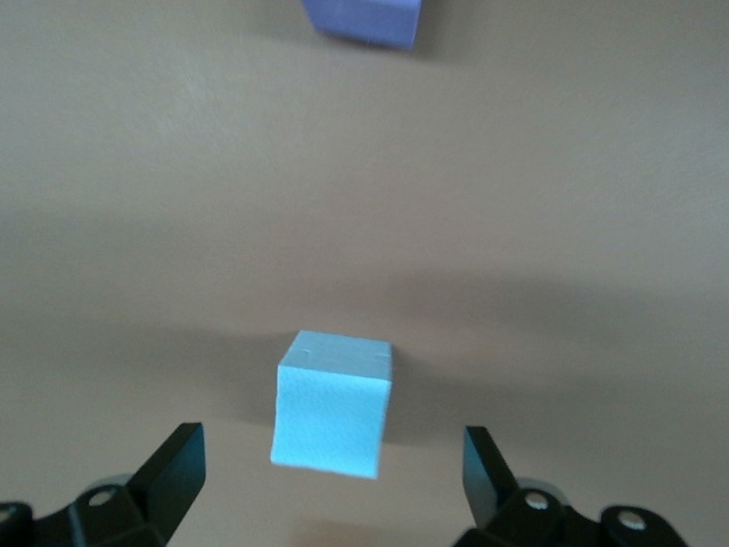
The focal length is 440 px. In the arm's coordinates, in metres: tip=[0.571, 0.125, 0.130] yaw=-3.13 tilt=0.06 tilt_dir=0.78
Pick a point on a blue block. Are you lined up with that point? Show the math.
Blue block: at (333, 400)
Going straight down, the gripper lands at: (352, 363)
Error right in the image ≈ -0.010 m
Error up in the image ≈ -0.016 m
Image right, in the arm's axes = (cos(yaw), sin(yaw)) = (cos(-3.13), sin(-3.13)) = (-1.000, -0.012)
Image up, in the arm's axes = (-sin(yaw), cos(yaw)) = (0.012, -1.000)
Move = error right × image right + error up × image up = -0.010 × (-1.000, -0.012) + (-0.016) × (0.012, -1.000) = (0.010, 0.016) m
Goal = tip + move = (0.571, 0.125) + (0.010, 0.016) = (0.581, 0.141) m
Distance to move = √(0.010² + 0.016²) = 0.019 m
Lined up (within 0.02 m)? 0.019 < 0.02, so yes
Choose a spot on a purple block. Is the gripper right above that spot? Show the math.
Purple block: at (361, 21)
Going straight down, the gripper lands at: (352, 363)
Error right in the image ≈ 0.007 m
Error up in the image ≈ 0.178 m
Image right, in the arm's axes = (cos(yaw), sin(yaw)) = (cos(-3.13), sin(-3.13)) = (-1.000, -0.012)
Image up, in the arm's axes = (-sin(yaw), cos(yaw)) = (0.012, -1.000)
Move = error right × image right + error up × image up = 0.007 × (-1.000, -0.012) + 0.178 × (0.012, -1.000) = (-0.005, -0.178) m
Goal = tip + move = (0.571, 0.125) + (-0.005, -0.178) = (0.566, -0.053) m
Distance to move = √((-0.005)² + (-0.178)²) = 0.178 m
Lined up (within 0.02 m)? 0.178 ≥ 0.02, so no
